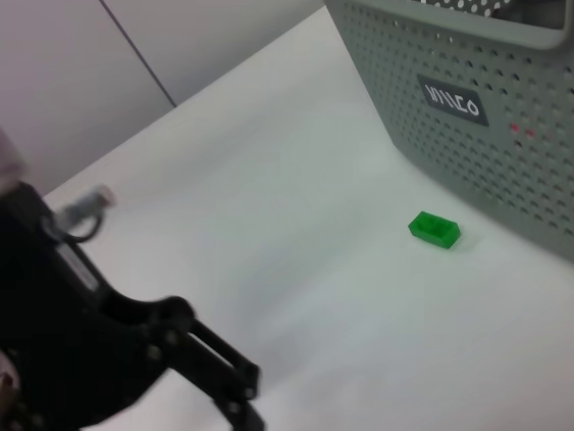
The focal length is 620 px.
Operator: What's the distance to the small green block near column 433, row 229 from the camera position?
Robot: 39.5 centimetres
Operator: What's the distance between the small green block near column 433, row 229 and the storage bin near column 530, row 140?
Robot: 11.9 centimetres
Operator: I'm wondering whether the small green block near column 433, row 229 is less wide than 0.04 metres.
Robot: yes
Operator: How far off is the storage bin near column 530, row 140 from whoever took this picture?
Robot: 28.7 centimetres
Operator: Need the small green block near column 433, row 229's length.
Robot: 3.4 centimetres
